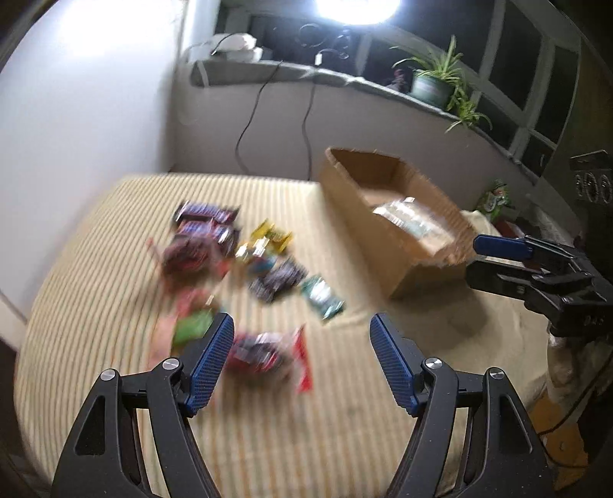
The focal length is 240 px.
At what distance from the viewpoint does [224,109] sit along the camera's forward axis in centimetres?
51.8

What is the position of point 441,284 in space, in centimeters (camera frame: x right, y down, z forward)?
(16.5, 3.5, 24.4)

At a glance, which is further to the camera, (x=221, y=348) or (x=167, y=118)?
(x=167, y=118)

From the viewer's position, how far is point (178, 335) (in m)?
0.16

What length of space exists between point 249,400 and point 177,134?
0.68 m

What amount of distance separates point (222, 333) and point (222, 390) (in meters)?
0.08

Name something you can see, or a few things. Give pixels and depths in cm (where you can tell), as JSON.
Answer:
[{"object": "striped beige cloth", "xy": [307, 441], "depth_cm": 13.0}, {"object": "potted plant", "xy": [433, 88], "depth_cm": 52.9}, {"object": "grey sill", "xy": [345, 81], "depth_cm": 49.3}, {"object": "green bag", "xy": [494, 199], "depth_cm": 71.0}, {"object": "red packet", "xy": [264, 353], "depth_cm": 14.9}, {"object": "clear-wrapped package", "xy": [410, 218]}]

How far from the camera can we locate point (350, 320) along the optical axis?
0.704 feet

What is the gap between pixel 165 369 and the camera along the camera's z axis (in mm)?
67

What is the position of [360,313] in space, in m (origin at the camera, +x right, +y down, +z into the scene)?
(0.057, 0.058, 0.223)

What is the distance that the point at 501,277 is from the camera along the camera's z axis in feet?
0.32

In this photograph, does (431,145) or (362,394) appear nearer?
(362,394)

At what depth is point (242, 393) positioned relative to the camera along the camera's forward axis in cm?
14.9

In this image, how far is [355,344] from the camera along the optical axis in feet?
0.64

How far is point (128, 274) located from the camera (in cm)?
19.5

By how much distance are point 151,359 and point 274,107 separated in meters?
0.61

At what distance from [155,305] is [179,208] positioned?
13.9 centimetres

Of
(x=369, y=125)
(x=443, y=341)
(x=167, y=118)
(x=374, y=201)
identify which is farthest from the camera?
(x=369, y=125)
